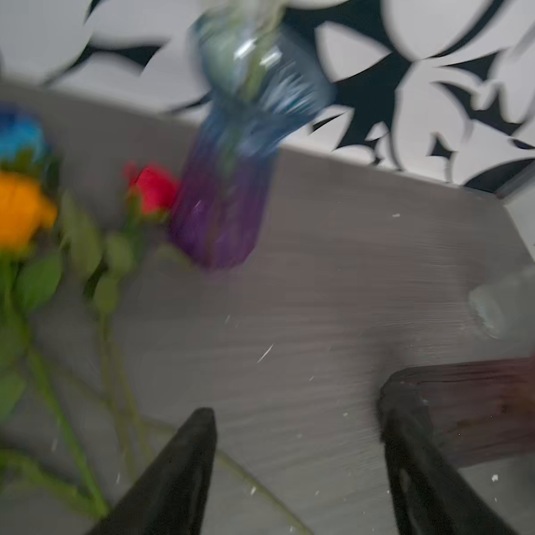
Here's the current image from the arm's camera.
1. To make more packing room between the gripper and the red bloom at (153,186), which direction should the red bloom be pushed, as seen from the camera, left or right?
left
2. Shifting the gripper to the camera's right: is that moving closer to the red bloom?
no
